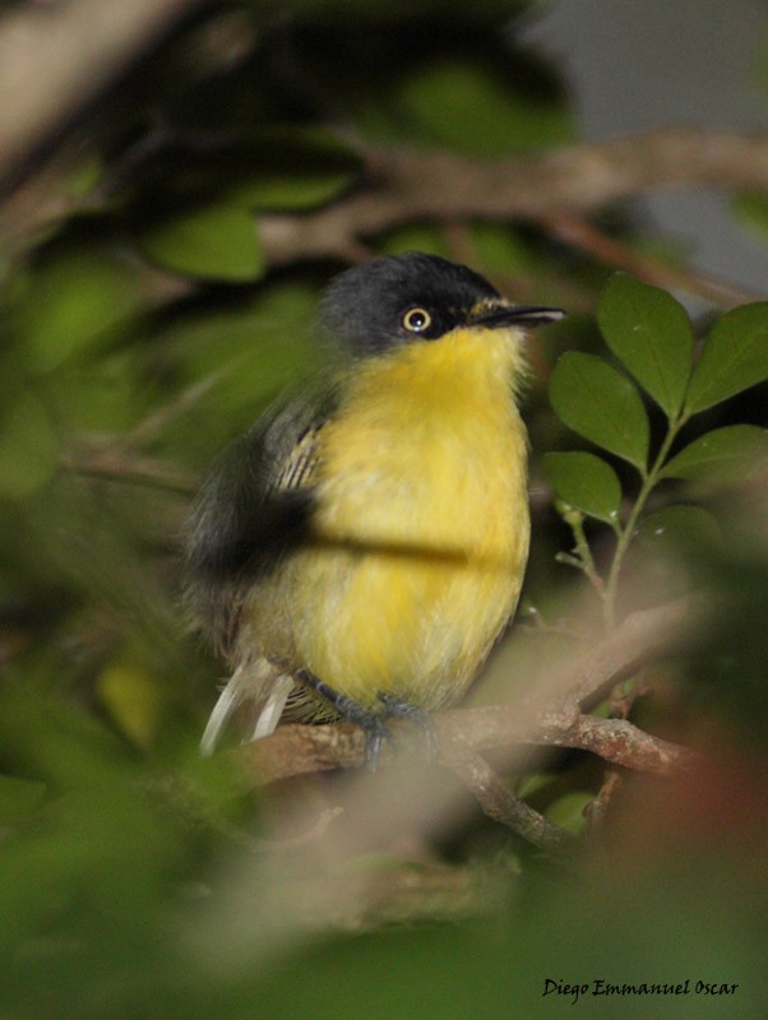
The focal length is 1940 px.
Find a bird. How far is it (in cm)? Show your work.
Location: (373, 508)
Opposite edges: (258, 737), (465, 267)
Span in pixels = sqrt((465 - 258)^2 + (737 - 267)^2) = 514 px
Physical span ≈ 7.2 cm
Distance = focal length * physical span / span in pixels = 1940 * 7.2 / 514 = 27.2 cm
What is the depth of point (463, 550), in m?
0.264
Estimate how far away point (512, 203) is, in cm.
32.1
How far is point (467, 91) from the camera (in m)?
0.338
